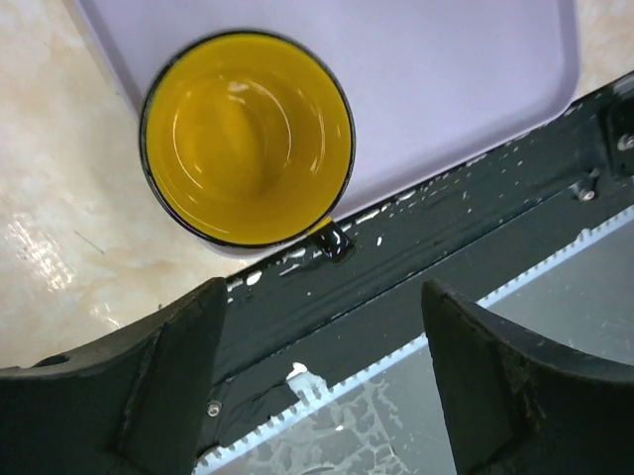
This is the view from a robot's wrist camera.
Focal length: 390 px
the spot at pixel (253, 351) distance from lens: 11 in.
distance the spot at pixel (184, 400) to the spot at pixel (524, 280): 13 in.
which nearer the spot at pixel (360, 216) vs the spot at pixel (518, 443): The spot at pixel (518, 443).
